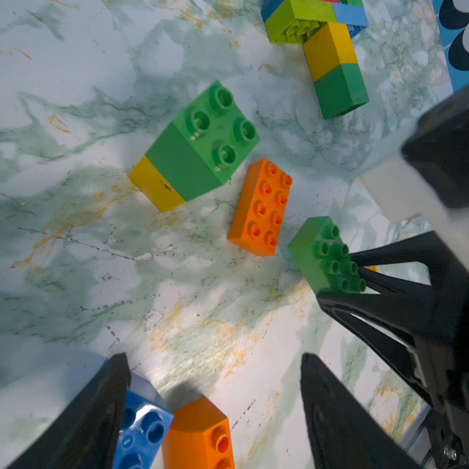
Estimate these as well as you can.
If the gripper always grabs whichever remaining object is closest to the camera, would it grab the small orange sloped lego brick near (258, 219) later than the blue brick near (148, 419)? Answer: yes
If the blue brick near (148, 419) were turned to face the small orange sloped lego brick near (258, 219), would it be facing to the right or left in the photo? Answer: right
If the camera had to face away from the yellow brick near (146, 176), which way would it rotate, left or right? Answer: right
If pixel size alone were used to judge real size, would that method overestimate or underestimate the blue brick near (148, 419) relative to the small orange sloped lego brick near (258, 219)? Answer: overestimate
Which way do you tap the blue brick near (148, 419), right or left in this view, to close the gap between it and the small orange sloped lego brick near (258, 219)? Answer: right
